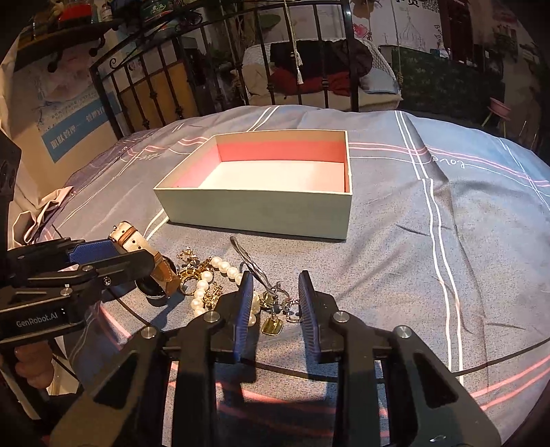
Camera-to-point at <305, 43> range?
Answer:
Around 115.9cm
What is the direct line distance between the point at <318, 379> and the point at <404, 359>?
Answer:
Around 6.3cm
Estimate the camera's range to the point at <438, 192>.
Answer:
Around 19.1cm
